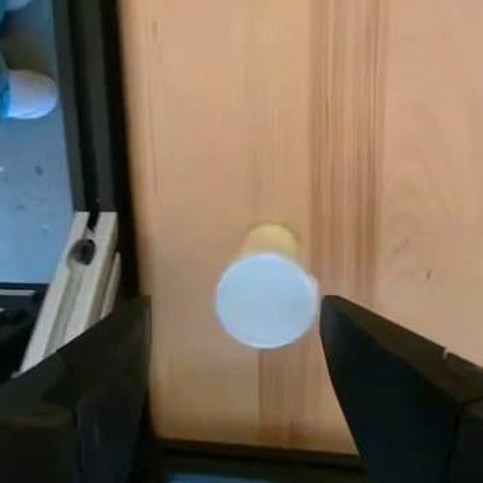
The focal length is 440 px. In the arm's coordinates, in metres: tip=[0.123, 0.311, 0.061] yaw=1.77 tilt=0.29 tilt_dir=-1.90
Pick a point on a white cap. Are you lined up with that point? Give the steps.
White cap: pixel (266, 298)
Where the gripper would land: (251, 307)
Error right in the picture ≈ 0.004 m
Error up in the picture ≈ 0.002 m
Picture right, in the arm's axes = (cos(yaw), sin(yaw)) = (cos(1.77), sin(1.77)) = (-0.198, 0.980)
Picture up, in the arm's axes = (-sin(yaw), cos(yaw)) = (-0.980, -0.198)
Move = error right × picture right + error up × picture up = 0.004 × (-0.198, 0.980) + 0.002 × (-0.980, -0.198) = (-0.003, 0.004) m
New position = tip + move = (0.123, 0.311) + (-0.003, 0.004) = (0.120, 0.315) m
Length of the move = √((-0.003)² + 0.004²) = 0.005 m
Lined up (within 0.02 m)? 0.005 < 0.02, so yes
